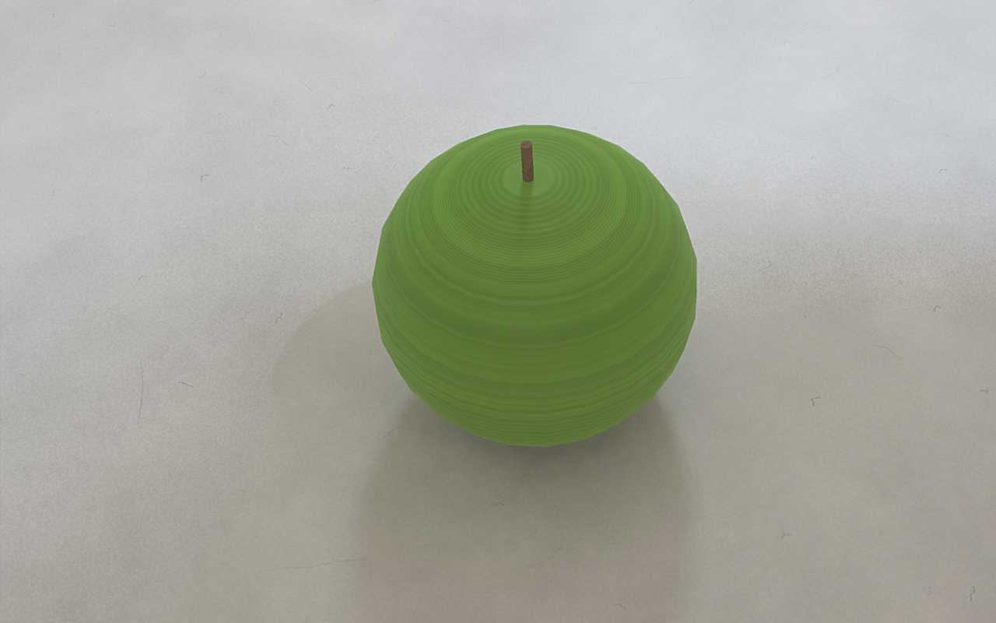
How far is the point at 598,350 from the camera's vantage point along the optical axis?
323 mm

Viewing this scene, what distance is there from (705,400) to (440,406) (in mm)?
73

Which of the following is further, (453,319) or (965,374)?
(965,374)

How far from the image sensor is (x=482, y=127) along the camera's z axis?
44.5 centimetres

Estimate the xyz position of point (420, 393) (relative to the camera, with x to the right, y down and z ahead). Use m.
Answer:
(-0.018, 0.019, 0.345)

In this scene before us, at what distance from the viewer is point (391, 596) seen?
1.128 feet

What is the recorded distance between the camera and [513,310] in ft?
1.05

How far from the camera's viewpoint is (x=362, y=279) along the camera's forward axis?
40.8 centimetres

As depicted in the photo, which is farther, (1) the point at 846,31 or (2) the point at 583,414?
(1) the point at 846,31

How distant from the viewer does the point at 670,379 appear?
38.0cm

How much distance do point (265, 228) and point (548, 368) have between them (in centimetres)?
13.2

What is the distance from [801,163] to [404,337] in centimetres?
15.0

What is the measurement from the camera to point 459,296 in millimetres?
322

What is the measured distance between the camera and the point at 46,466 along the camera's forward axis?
37.4cm

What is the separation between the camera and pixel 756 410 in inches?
14.65

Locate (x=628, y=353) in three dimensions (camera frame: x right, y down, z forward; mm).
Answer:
(29, 9, 327)

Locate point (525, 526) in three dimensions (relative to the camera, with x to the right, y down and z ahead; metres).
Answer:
(0.007, 0.051, 0.354)

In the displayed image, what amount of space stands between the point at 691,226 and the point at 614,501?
93 mm

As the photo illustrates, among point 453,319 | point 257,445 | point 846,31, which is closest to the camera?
point 453,319

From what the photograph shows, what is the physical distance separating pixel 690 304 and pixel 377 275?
0.07 metres

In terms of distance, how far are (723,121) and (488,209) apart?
138 mm

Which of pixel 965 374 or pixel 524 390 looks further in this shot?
pixel 965 374

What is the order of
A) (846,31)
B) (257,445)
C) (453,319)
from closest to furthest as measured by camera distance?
(453,319) < (257,445) < (846,31)
